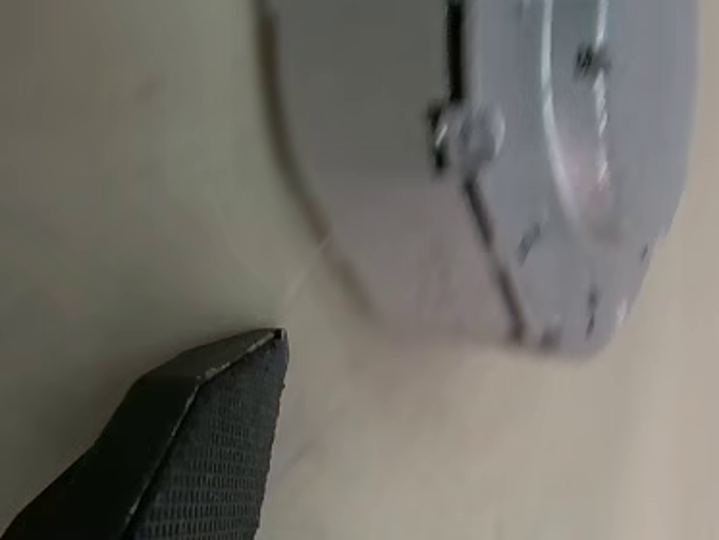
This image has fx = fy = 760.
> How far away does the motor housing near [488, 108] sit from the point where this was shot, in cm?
8.5 cm
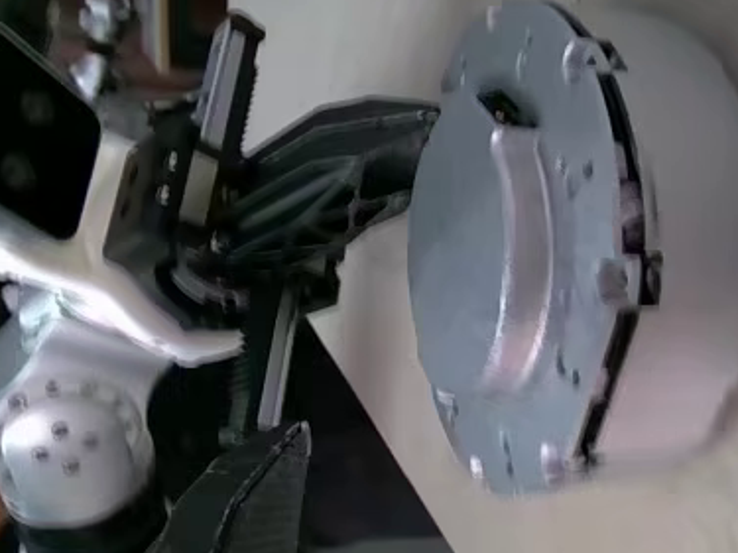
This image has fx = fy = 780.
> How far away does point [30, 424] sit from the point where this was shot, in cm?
27.7 cm
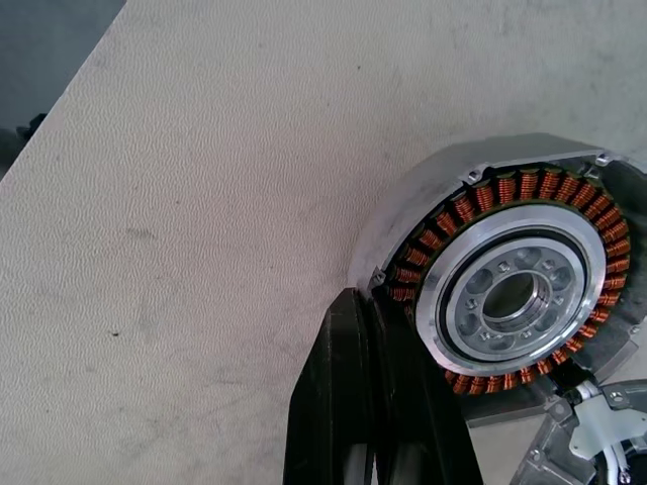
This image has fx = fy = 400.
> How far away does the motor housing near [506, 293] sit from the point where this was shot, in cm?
10.8 cm
